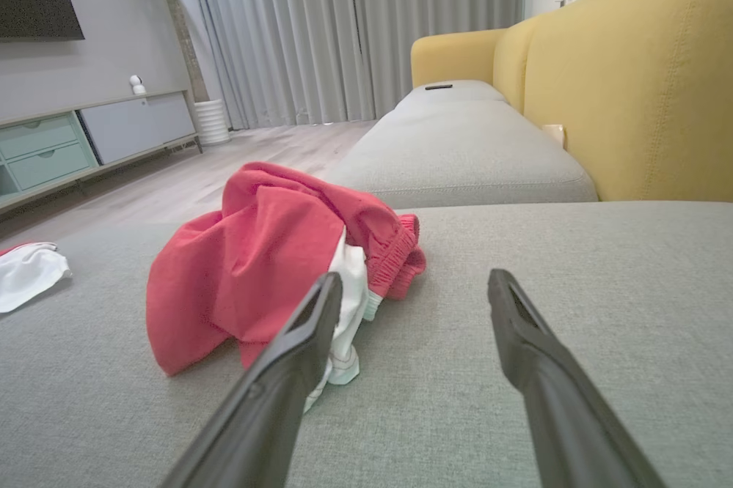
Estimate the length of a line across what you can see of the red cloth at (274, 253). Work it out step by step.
True size ≈ 15.8 cm
Edges: (147, 309), (384, 205)
Size in the image = √((384 − 147)² + (309 − 205)²) = 259 px
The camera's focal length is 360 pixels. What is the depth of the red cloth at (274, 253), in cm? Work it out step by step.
Depth = focal length × true size / size in the image = 360 × 15.8 / 259 = 22.0 cm
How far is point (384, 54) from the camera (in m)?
3.491
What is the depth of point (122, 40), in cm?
258.8
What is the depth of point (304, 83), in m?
3.671
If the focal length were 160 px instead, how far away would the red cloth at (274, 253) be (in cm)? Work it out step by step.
Depth = focal length × true size / size in the image = 160 × 15.8 / 259 = 9.8 cm
